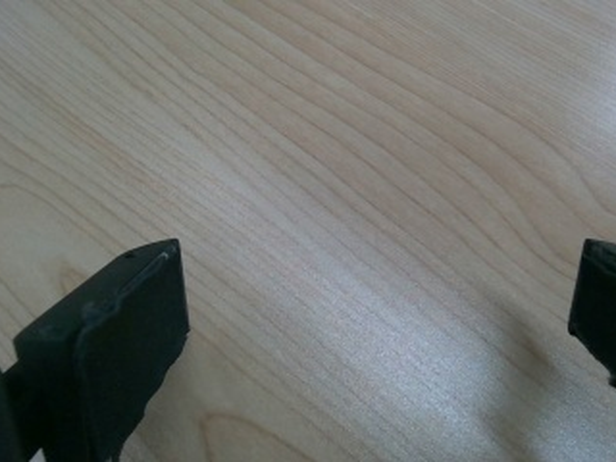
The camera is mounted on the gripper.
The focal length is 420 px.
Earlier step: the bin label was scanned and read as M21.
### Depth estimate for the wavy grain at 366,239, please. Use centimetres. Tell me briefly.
Maybe 12.1cm.

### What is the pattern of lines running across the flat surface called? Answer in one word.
Grain

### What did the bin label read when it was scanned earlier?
M21

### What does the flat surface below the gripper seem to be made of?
It seems to be made of wood or a wood-look laminate.

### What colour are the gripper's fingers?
Black

